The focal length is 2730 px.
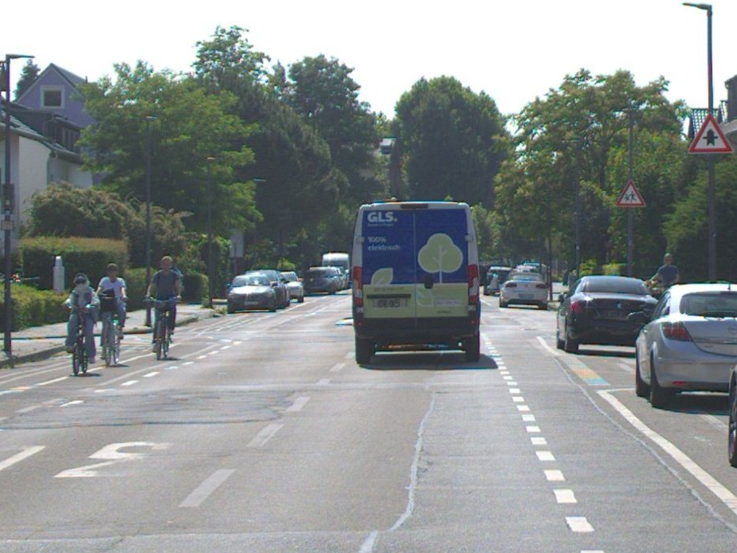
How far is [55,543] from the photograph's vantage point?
15409 mm

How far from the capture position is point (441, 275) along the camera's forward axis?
141 feet

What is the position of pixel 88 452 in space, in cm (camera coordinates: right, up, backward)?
(-236, -147, -2309)

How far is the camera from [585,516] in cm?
1672

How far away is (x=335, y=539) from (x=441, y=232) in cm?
2790

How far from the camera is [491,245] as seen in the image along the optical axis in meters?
42.9

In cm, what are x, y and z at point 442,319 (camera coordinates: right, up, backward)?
(116, -67, -4293)

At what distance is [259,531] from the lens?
15953mm

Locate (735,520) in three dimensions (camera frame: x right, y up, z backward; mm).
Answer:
(2235, -1478, -16551)

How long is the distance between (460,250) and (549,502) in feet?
83.6

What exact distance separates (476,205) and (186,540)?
91.9 feet

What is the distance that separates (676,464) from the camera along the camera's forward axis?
69.5 ft

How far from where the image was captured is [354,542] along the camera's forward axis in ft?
49.5

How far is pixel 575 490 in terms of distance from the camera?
1858 cm

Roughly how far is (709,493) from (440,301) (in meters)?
24.4

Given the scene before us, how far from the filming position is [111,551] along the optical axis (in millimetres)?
14790
